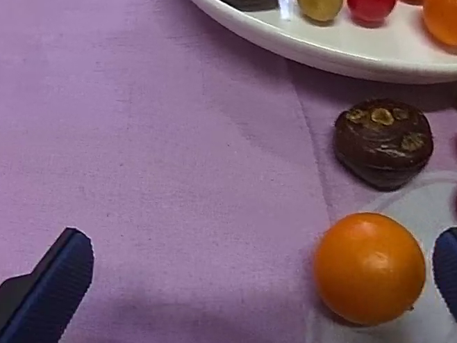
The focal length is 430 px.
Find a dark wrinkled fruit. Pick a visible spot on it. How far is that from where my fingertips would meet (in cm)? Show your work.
Where the fingertips would meet: at (261, 227), depth ≈ 13.1 cm
Dark wrinkled fruit: at (381, 139), depth ≈ 16.7 cm
Ahead = object depth − fingertip depth = 16.7 − 13.1 = 3.6 cm
Right of the fingertips ≈ 4.8 cm
Down from the fingertips ≈ -2.5 cm
Distance = √(ahead² + right² + down²) = √(3.6² + 4.8² + (-2.5)²) = 6.5 cm
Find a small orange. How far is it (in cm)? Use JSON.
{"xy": [370, 268], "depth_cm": 12.3}
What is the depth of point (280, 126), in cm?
19.2
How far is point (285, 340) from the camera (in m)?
0.134
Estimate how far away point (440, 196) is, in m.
0.177
